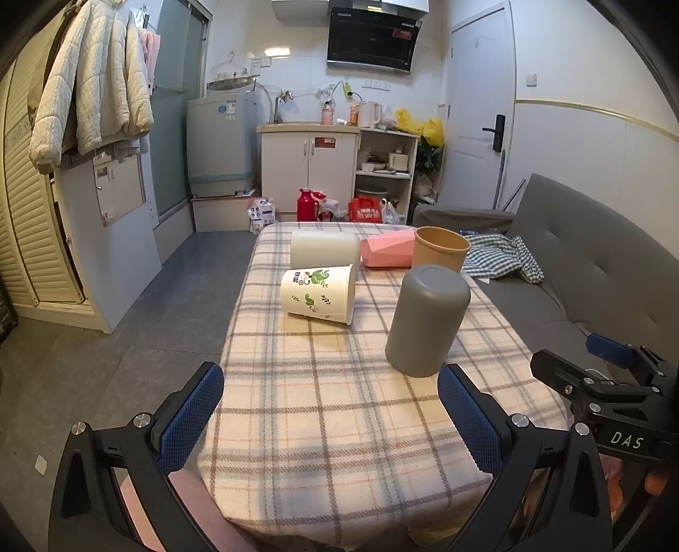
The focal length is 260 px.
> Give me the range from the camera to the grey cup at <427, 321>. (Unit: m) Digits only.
0.220
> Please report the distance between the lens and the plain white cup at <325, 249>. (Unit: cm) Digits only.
37.4
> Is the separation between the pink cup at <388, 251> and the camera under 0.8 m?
Yes
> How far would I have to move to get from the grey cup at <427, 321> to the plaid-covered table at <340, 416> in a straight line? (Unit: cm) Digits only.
11.6
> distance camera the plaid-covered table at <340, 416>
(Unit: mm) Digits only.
217
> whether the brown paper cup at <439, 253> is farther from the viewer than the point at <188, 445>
Yes
